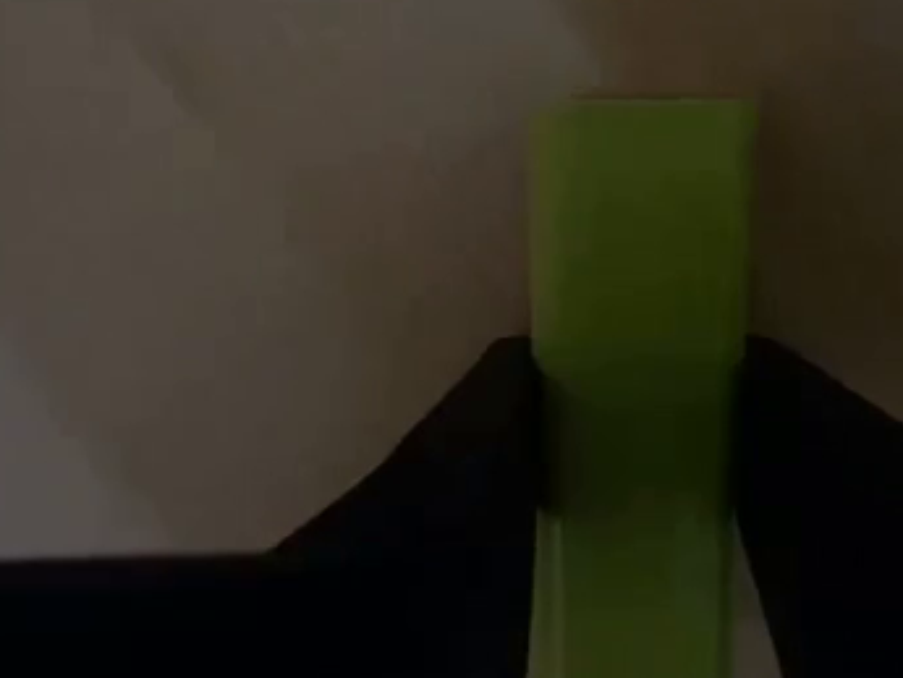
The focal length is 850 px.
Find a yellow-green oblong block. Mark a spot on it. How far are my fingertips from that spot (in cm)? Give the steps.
Where the fingertips would meet: at (633, 378), depth ≈ 11.0 cm
Yellow-green oblong block: at (645, 276), depth ≈ 8.9 cm
Forward = object depth − fingertip depth = 8.9 − 11.0 = -2.1 cm
Right of the fingertips ≈ -0.1 cm
Down from the fingertips ≈ -1.4 cm
Straight-line distance = √(forward² + right² + down²) = √((-2.1)² + (-0.1)² + (-1.4)²) = 2.5 cm
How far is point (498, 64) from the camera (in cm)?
10.6
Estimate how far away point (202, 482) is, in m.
0.12
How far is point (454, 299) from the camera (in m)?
0.11
